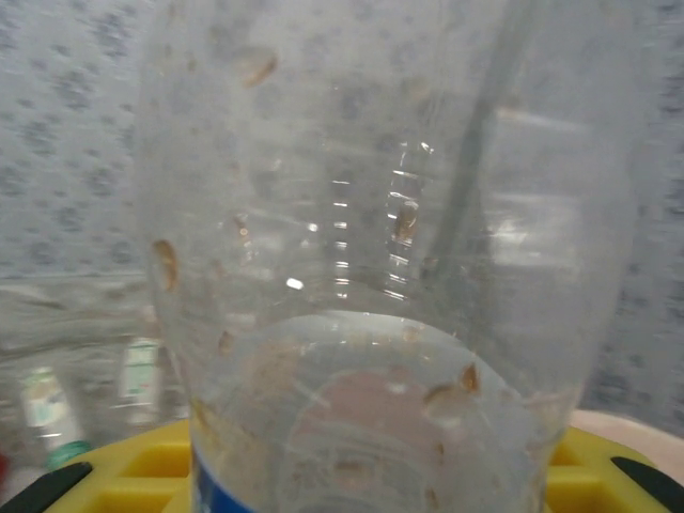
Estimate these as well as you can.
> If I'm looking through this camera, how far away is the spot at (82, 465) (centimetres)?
The depth is 6.3 centimetres.
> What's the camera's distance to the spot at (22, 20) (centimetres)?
It's roughly 45.4 centimetres from the lens.
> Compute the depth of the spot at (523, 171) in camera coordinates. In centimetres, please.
Roughly 29.5 centimetres.
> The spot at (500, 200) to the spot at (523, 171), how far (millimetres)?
About 28 millimetres apart.
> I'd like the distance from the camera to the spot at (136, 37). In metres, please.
The spot at (136, 37) sits about 0.481 metres away.
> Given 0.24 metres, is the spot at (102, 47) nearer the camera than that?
Nope
